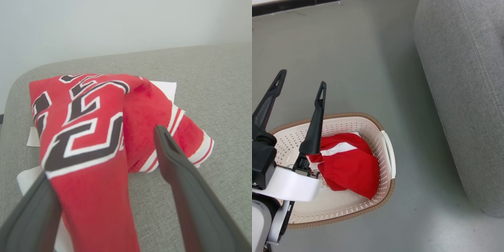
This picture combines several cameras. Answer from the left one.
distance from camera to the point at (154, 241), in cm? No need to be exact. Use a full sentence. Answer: From the lens, the point at (154, 241) is about 14 cm away.
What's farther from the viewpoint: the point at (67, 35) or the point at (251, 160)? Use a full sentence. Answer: Of the pair the point at (67, 35) and the point at (251, 160), the one farther out is the point at (67, 35).
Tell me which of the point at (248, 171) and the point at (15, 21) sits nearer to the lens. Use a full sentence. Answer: When the point at (248, 171) and the point at (15, 21) are compared by distance to the camera, the closer is the point at (248, 171).
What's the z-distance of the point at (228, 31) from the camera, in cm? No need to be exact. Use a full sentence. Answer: Along the camera's viewing axis, the point at (228, 31) is 76 cm out.
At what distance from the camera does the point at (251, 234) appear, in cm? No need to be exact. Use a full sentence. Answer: Relative to the camera, the point at (251, 234) sits at a depth of 15 cm.
